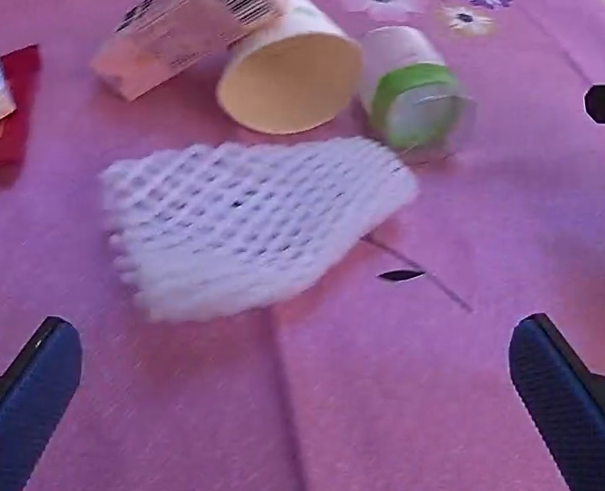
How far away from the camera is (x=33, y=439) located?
8.6 centimetres

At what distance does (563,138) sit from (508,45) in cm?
10.5

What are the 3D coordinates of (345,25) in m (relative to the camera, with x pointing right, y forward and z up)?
(0.033, 0.369, 0.163)

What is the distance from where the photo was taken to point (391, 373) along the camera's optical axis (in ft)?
0.716

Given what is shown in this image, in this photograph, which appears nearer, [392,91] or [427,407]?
[427,407]

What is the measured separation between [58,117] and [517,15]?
37.1 centimetres

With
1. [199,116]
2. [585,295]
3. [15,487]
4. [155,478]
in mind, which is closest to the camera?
[15,487]

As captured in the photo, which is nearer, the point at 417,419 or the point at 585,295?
the point at 417,419

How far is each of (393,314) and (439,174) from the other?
0.304ft

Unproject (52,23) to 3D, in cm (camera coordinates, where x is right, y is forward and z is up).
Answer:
(-19.5, 35.1, 16.7)

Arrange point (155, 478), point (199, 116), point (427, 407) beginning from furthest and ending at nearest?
point (199, 116) > point (427, 407) > point (155, 478)

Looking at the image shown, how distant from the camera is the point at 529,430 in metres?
0.204

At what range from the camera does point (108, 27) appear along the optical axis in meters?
0.352

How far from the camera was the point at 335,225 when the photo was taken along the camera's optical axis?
0.227 metres

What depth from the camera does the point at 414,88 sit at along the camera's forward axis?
259mm

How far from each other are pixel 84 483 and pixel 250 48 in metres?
0.219

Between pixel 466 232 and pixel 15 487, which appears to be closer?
pixel 15 487

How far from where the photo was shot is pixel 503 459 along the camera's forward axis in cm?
19.7

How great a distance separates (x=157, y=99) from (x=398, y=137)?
5.89 inches

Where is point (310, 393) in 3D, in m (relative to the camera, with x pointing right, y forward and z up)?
(0.003, 0.212, -0.061)

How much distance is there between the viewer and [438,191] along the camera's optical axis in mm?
278

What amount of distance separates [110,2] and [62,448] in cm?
33.0

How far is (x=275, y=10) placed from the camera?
0.252 metres
